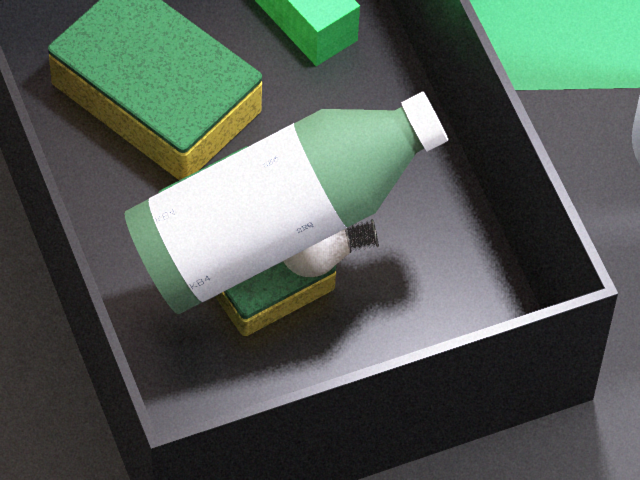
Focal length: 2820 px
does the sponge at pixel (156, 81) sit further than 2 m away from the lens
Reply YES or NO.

NO.

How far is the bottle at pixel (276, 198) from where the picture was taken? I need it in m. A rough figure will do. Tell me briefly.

It's 1.5 m away.

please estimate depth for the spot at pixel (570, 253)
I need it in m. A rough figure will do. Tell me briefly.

The depth is 1.5 m.

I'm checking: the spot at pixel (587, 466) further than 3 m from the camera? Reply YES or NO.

NO.

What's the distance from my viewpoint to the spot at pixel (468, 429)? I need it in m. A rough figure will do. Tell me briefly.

Its depth is about 1.6 m.

